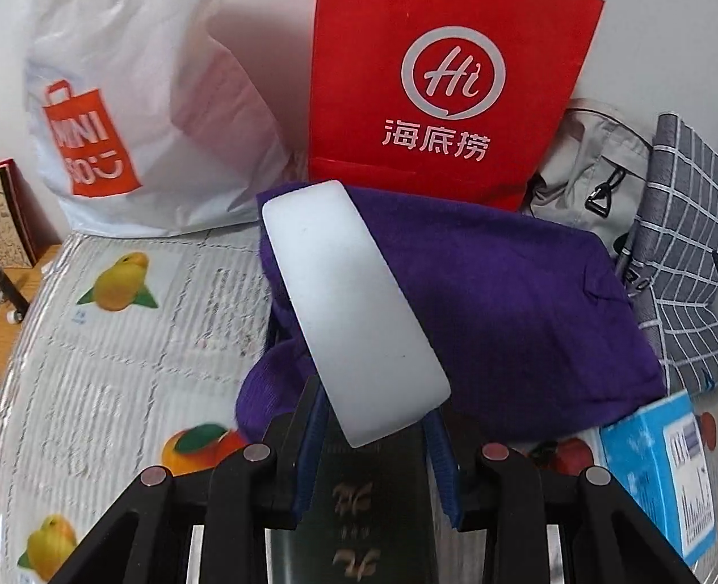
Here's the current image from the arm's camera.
Prompt: Which object, the grey pouch located at 590,169 or the white plastic bag located at 124,101, has more distance to the camera?
Response: the grey pouch

Prompt: How big is the depth gap between the spot at pixel 192,267 and the white foam block located at 352,312? Roughly is fine.
Response: 18 centimeters

Prompt: What's the z-distance of the spot at pixel 288,338 from the camera? Roughly is fine.
Response: 22 centimeters

Prompt: Determine whether the folded purple cloth located at 504,312 or the spot at pixel 315,258 is closer to the camera.
Response: the spot at pixel 315,258

Prompt: Hey, which is nearer the camera, the table located at 124,329 or the spot at pixel 370,313?
Response: the spot at pixel 370,313

Prompt: How far back from the lens is the red paper bag located at 448,73? Roughly is fine.
Response: 23 centimeters

Prompt: Which one is deeper in the image, the spot at pixel 644,445 or the spot at pixel 459,102?
Response: the spot at pixel 459,102

Prompt: Estimate the distance from the camera to the spot at pixel 223,300. Roughly is fine.
Response: 27 centimeters

